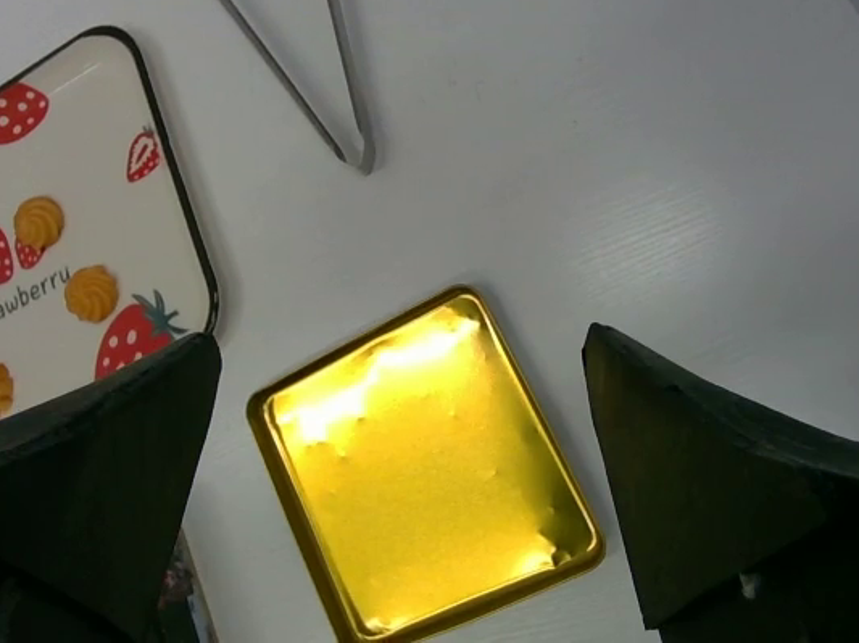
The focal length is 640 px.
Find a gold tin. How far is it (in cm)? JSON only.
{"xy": [427, 489], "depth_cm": 38.2}
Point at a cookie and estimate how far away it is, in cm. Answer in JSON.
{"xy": [91, 289], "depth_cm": 46.3}
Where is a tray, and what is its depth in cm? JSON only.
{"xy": [73, 134], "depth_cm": 48.5}
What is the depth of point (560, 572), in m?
0.356
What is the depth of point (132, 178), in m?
0.464
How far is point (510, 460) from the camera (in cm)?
37.0
